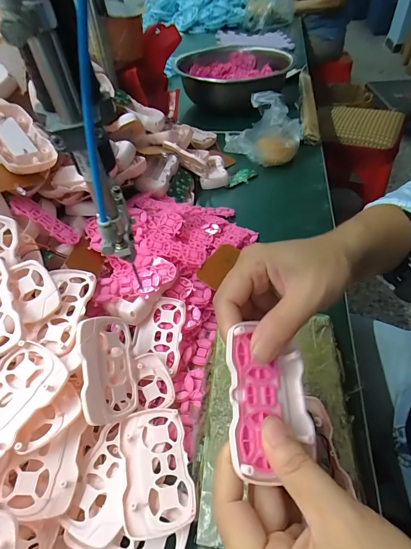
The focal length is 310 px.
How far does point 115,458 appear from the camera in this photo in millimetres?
258

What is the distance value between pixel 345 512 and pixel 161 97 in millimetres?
753

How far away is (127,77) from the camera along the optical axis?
1.910ft

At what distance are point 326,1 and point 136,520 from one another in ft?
7.214

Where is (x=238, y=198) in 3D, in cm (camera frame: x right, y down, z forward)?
(5.9, -13.6, 55.8)

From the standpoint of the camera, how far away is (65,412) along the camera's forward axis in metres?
0.250

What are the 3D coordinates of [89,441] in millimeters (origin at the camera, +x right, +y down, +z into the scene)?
(-99, 142, 266)

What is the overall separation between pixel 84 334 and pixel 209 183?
0.390m

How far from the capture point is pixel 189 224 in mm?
468

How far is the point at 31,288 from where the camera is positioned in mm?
282

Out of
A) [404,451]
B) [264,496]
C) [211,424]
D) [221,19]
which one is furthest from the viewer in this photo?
[221,19]

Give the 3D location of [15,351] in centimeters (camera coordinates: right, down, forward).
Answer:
(-15.5, 6.3, 25.6)

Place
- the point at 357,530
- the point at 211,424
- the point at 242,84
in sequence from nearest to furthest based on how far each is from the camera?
the point at 357,530, the point at 211,424, the point at 242,84

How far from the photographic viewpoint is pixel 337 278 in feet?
0.672

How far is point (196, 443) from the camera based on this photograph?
0.269m

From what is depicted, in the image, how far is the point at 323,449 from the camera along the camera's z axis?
242 millimetres

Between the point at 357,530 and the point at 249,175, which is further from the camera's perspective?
the point at 249,175

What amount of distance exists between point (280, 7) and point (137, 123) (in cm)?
151.2

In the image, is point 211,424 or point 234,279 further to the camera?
point 211,424

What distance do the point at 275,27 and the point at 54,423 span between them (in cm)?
189.1

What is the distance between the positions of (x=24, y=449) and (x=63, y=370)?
59mm

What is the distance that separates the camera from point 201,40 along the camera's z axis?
4.792 ft
